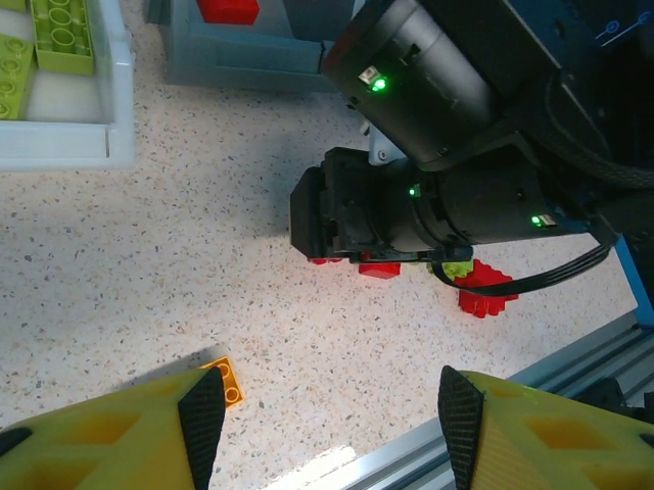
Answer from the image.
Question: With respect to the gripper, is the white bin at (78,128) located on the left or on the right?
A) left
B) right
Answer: A

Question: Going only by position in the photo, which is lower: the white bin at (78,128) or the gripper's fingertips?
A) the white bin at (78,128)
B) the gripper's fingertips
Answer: B

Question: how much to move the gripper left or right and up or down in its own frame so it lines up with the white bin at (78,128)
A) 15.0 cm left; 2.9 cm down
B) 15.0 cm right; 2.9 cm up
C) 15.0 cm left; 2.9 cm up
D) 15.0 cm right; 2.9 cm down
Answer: C

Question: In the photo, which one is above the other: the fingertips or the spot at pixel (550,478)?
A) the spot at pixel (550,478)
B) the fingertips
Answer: B

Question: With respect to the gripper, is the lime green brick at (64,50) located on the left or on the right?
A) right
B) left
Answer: B

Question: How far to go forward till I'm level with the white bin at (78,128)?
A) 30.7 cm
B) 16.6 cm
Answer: B

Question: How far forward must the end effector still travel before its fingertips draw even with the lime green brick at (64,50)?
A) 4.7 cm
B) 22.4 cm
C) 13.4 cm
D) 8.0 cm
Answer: B

